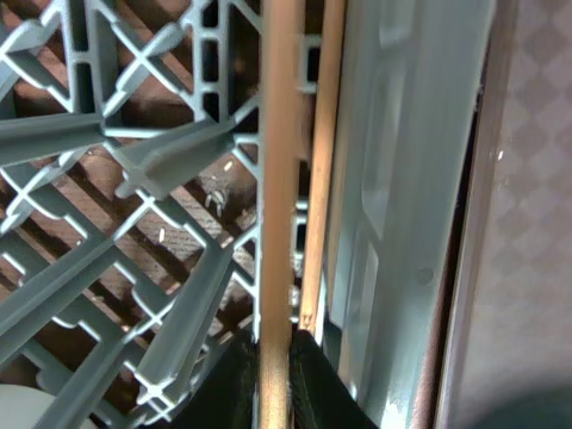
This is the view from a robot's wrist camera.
Pixel (485,128): less than 34cm from camera? -> Yes.
Do you think pixel (417,299) or pixel (470,372) is closer to the camera? Reply in plain English. -> Comparing pixel (417,299) and pixel (470,372), the smaller distance from the camera belongs to pixel (417,299).
How far does the camera sit from pixel (542,103)? Reply in plain English. -> Pixel (542,103) appears at a camera distance of 15.4cm.
Tell me the distance between the camera and pixel (504,372). Reply in plain English. -> The camera sees pixel (504,372) at a depth of 19.2cm.
Range to pixel (92,334)? Reply in plain English. -> The camera is separated from pixel (92,334) by 17.8cm.
